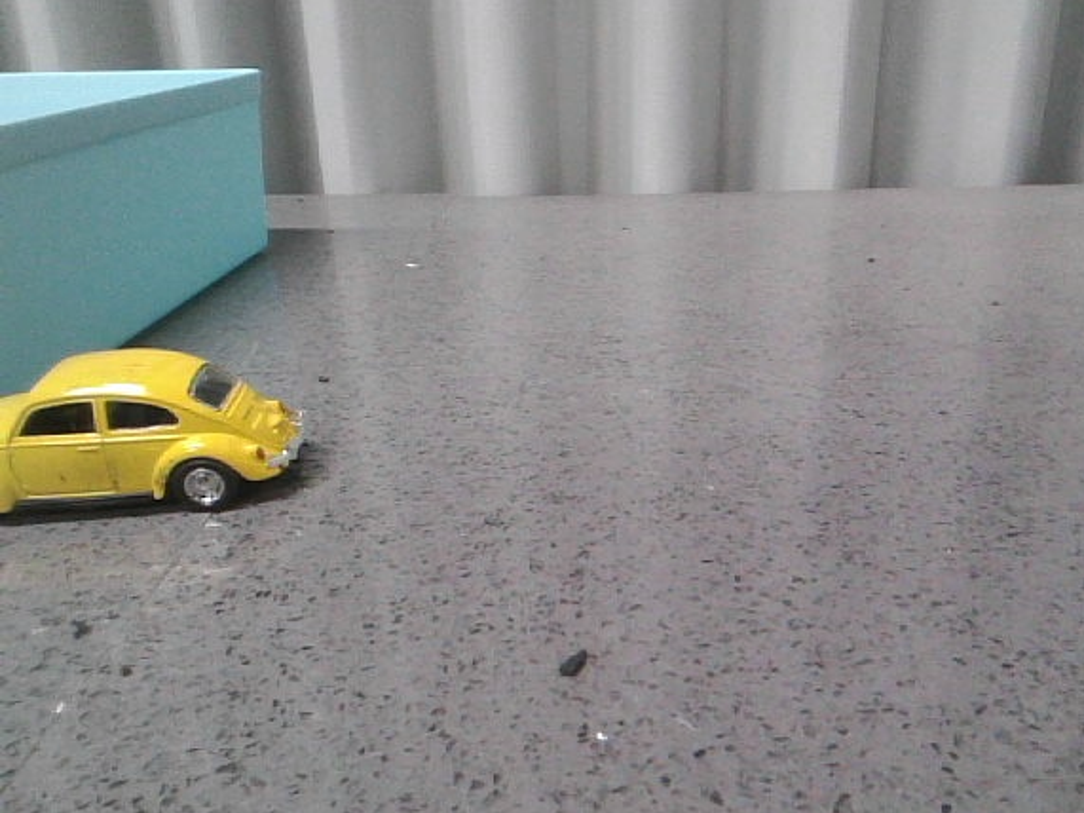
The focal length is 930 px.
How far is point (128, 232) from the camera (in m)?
0.41
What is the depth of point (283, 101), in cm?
79.3
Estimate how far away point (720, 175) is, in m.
0.80
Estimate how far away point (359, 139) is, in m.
0.72
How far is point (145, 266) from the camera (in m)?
0.42
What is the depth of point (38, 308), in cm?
34.3
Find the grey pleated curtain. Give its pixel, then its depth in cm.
(376, 78), 71.8 cm
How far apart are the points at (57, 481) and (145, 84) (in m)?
0.36
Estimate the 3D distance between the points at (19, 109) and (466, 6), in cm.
30.2
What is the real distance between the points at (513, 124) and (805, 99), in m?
0.22
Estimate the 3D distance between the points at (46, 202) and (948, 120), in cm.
63.1
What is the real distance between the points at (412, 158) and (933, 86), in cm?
41.9
